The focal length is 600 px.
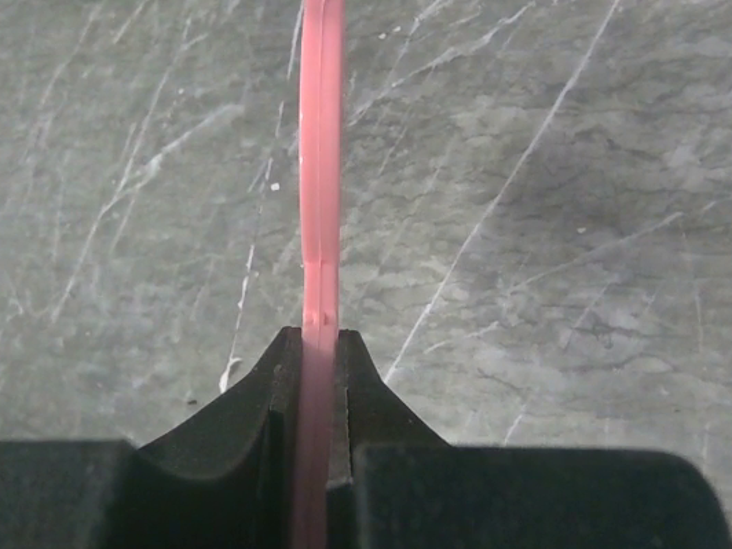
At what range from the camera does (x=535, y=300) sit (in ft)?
1.066

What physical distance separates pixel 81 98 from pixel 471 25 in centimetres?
35.2

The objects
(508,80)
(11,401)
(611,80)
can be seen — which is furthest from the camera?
(11,401)

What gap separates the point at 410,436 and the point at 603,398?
25.2cm

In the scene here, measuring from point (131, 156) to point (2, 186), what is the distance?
0.175 metres

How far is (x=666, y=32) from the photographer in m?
0.310

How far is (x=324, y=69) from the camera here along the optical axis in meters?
0.140

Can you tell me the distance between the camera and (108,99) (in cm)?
50.0

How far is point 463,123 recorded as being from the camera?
0.354 metres

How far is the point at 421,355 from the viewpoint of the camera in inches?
13.81

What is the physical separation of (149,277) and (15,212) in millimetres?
190

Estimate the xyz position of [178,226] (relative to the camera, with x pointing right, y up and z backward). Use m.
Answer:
(-0.143, 0.037, -0.448)

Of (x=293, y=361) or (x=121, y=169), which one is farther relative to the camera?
(x=121, y=169)

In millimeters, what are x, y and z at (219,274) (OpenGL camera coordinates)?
(-105, 0, -424)

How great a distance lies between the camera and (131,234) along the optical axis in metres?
0.469

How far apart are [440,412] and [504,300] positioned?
7.3 cm

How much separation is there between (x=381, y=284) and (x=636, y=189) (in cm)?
15.0

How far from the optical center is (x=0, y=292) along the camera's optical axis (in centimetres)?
53.9

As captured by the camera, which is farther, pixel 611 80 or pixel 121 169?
pixel 121 169

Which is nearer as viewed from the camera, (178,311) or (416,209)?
(416,209)

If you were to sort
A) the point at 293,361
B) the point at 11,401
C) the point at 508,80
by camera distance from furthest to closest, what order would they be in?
the point at 11,401 → the point at 508,80 → the point at 293,361

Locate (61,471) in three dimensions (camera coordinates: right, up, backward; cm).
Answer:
(-1.7, -1.1, -3.3)

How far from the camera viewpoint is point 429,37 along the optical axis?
1.215 feet
